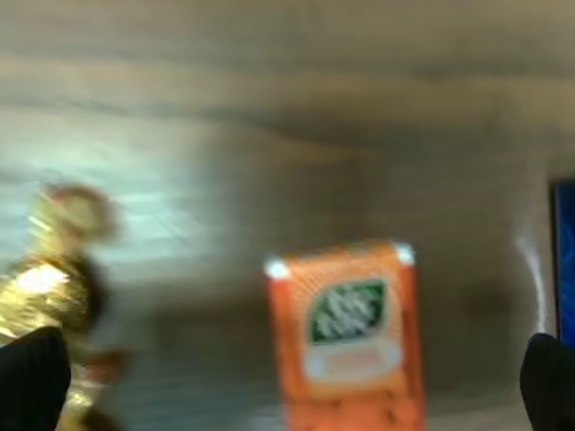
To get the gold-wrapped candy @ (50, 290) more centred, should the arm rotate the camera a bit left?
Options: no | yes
yes
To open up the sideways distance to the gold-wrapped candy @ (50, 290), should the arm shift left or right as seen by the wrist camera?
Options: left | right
right
